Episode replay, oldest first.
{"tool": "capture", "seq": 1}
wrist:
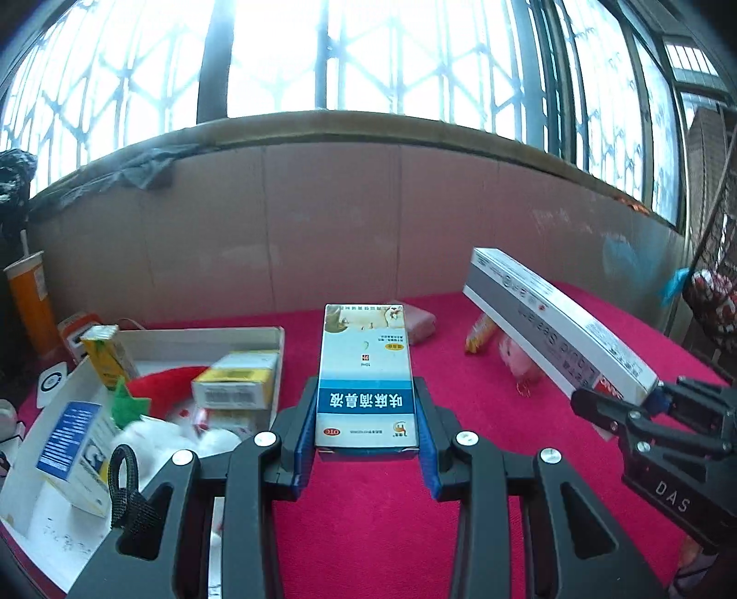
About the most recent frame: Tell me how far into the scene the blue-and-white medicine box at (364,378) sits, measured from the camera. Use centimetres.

about 10.3 centimetres

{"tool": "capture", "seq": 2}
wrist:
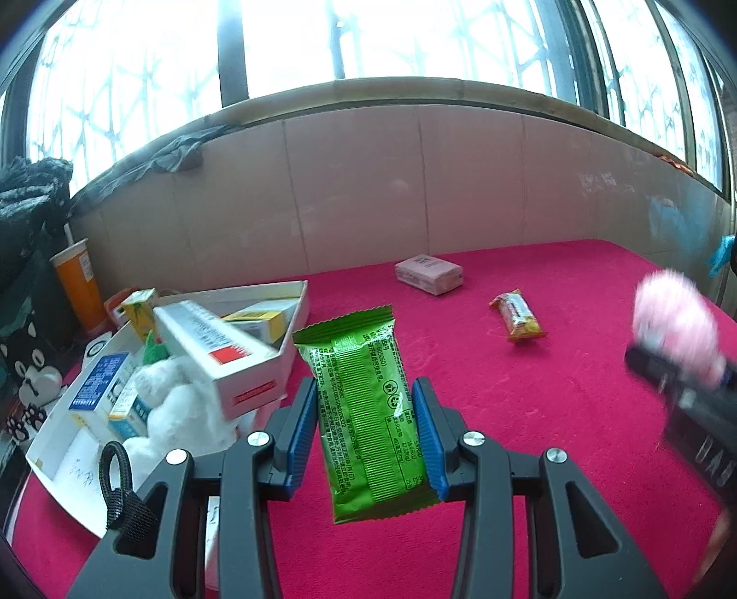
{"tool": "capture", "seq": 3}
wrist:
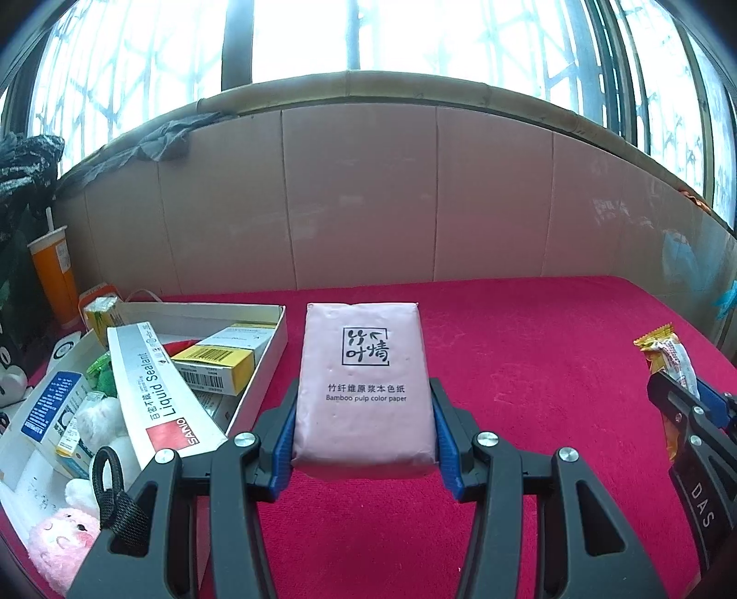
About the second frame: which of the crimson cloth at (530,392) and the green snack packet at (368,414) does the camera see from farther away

the crimson cloth

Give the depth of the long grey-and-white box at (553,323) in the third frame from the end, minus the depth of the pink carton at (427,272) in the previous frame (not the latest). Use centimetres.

-17.5 centimetres

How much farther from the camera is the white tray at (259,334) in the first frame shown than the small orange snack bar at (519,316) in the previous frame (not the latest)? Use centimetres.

5.7 centimetres

